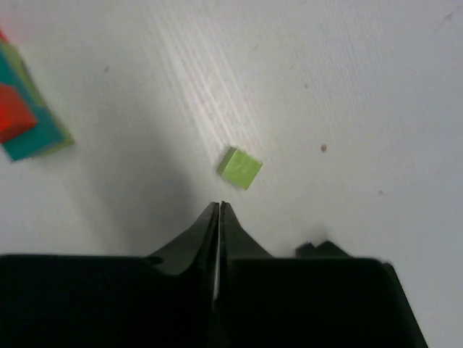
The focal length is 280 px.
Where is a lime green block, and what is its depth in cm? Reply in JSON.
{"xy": [239, 168], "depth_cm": 21.5}
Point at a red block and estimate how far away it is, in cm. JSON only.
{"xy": [18, 119], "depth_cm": 14.7}
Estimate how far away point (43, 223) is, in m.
0.221
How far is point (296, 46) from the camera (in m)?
0.230
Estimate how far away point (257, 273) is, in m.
0.033
